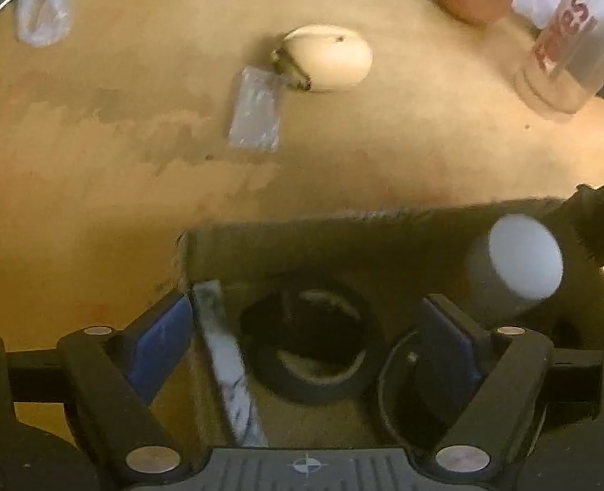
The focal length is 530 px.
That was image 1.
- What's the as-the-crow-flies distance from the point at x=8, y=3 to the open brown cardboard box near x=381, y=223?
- approx 0.353 m
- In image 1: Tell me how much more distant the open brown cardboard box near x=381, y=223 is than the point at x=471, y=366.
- About 0.159 m further away.
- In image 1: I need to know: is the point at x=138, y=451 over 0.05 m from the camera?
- Yes.
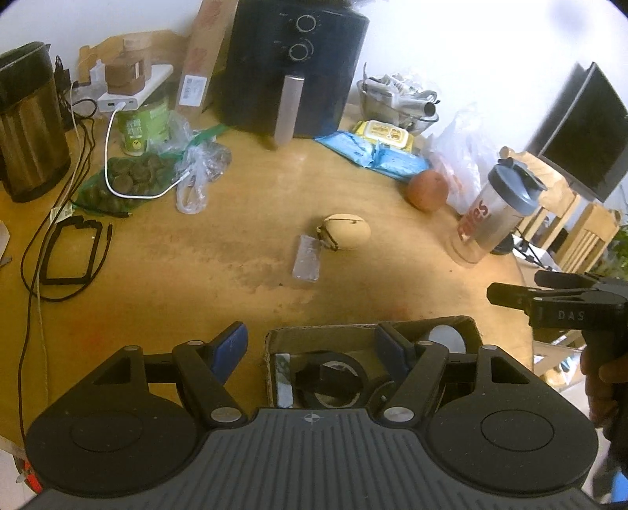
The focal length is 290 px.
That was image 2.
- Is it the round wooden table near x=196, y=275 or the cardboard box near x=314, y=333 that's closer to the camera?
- Going with the cardboard box.
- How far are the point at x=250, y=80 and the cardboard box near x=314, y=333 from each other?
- My estimate is 0.445 m.
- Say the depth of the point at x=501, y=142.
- I'd estimate 0.967 m.
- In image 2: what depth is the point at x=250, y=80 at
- Somewhere near 0.443 m.
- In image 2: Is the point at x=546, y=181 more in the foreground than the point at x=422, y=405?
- No.
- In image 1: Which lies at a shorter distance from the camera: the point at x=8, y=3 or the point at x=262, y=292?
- The point at x=262, y=292 sits closer.
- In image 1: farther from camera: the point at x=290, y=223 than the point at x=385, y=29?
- No.
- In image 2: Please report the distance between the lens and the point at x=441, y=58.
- It's 0.701 m away.
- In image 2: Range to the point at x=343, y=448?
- Depth: 0.050 m.
